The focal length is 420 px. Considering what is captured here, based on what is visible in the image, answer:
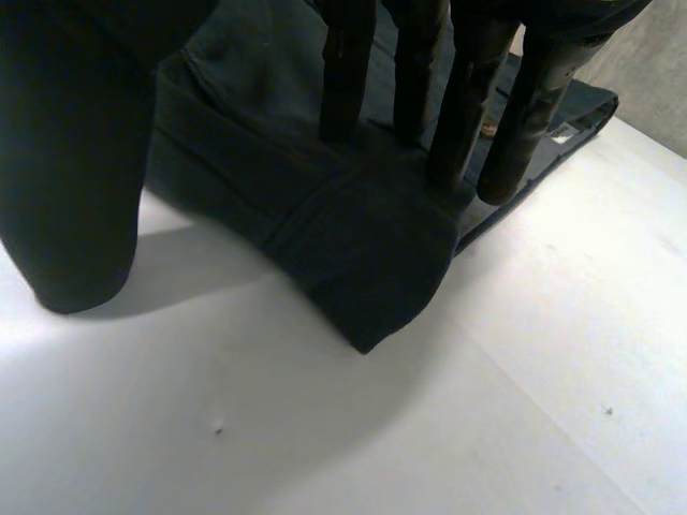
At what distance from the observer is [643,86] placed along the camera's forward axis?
20.09 inches

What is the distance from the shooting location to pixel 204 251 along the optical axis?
0.114m

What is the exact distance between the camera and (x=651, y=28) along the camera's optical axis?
1.616ft

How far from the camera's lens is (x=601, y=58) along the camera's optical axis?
0.533 metres

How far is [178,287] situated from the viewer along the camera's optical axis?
0.347 feet

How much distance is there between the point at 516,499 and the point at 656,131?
22.78 inches

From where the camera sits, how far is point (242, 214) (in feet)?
0.406

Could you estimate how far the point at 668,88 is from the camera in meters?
0.495

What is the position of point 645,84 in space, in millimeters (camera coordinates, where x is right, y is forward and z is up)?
(371, 508, 206)

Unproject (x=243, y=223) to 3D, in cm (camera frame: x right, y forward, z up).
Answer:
(-2.8, 12.4, 0.9)

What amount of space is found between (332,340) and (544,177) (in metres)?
0.197

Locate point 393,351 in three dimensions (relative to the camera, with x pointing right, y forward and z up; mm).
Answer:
(14, 114, -26)

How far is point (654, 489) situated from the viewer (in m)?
0.110

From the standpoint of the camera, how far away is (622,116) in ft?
1.744
